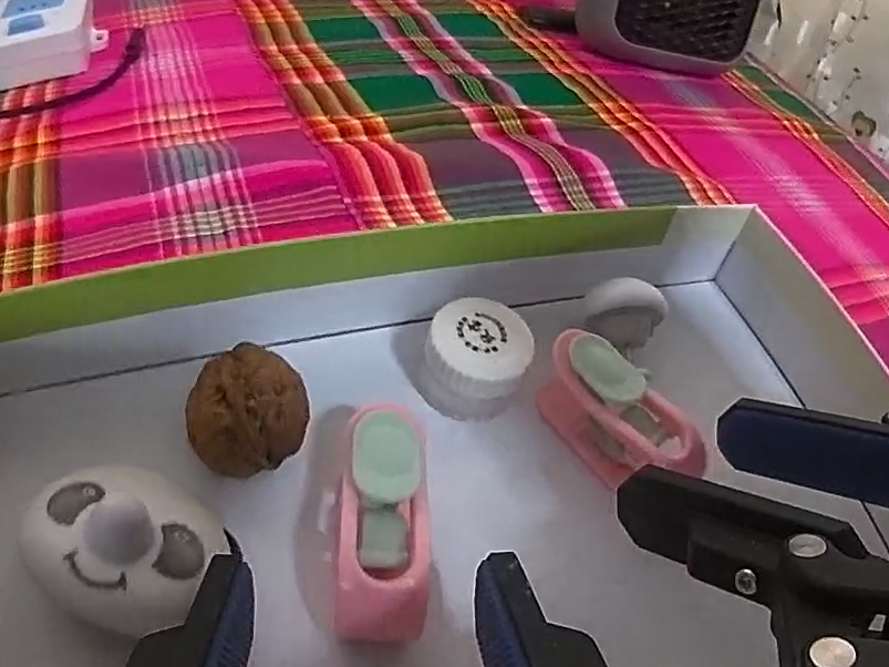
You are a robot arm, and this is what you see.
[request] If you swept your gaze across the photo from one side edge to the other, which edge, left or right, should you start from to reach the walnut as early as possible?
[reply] left
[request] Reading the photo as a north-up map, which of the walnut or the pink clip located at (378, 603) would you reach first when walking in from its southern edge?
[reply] the pink clip
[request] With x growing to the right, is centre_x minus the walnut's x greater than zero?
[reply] yes
